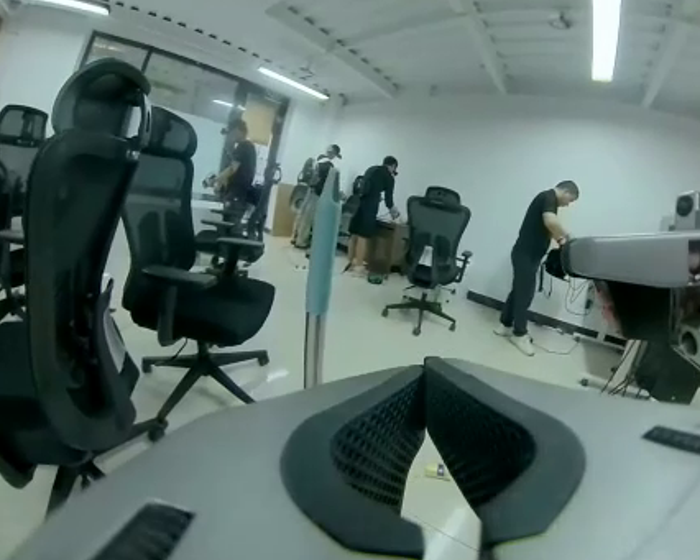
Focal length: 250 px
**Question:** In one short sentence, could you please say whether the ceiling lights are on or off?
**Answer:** The ceiling lights are on.

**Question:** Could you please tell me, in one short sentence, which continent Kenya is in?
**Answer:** Kenya is in Africa.

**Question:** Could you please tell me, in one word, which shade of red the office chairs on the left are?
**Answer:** Black

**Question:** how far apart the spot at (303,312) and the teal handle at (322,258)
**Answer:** 1.94 m.

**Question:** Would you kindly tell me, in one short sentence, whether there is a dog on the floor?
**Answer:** No, there is no dog on the floor.

